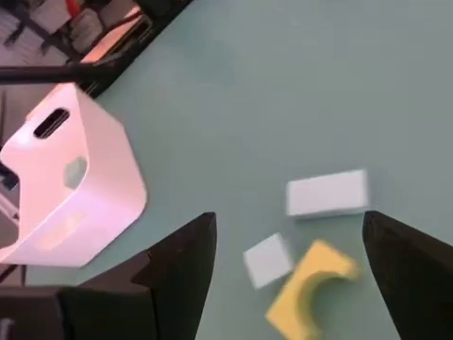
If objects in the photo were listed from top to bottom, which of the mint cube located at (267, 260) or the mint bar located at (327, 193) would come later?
the mint cube
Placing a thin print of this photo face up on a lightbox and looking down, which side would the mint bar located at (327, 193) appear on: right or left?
right
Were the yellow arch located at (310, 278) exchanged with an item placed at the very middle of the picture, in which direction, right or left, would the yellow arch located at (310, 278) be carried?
left
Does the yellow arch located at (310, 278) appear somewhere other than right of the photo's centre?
no
